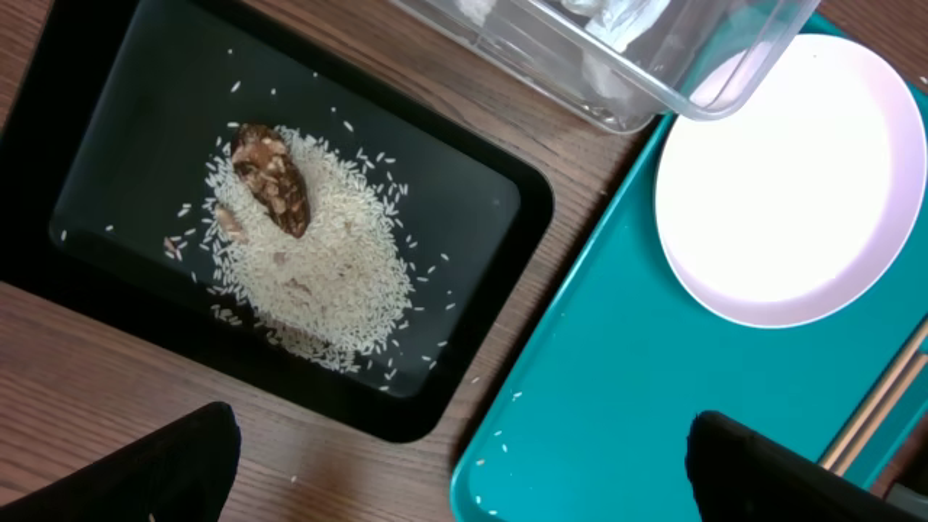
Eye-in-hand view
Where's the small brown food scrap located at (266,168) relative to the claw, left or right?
Going by the photo, left.
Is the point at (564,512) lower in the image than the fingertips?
Yes.
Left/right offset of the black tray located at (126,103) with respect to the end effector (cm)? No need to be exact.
19 cm left to line up with the black tray located at (126,103).
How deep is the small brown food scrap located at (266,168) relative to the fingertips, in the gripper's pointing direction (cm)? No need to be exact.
Close to 19 cm.
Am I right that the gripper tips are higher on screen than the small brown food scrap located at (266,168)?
No.
